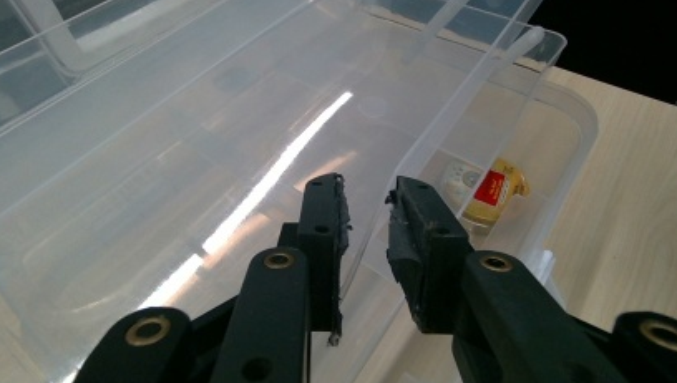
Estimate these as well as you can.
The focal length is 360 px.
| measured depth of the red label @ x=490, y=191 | 11.9 inches |
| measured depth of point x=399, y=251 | 3.4 inches |
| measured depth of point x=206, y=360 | 2.5 inches |
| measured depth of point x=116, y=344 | 2.2 inches |
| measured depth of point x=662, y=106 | 15.4 inches |
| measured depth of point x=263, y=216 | 11.1 inches |
